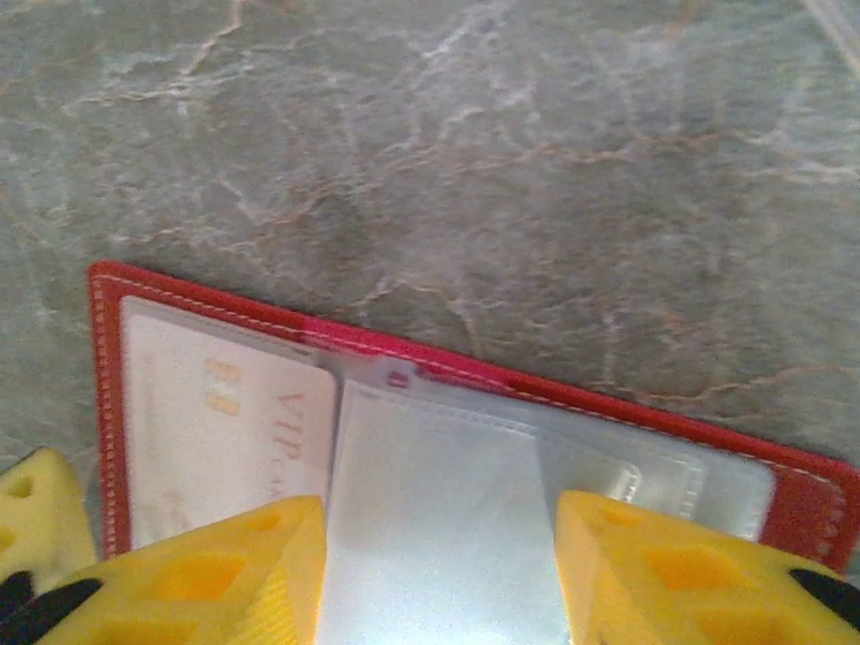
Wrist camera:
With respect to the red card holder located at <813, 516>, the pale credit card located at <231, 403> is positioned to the left in the frame.
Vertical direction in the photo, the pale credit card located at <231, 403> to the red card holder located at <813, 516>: down.
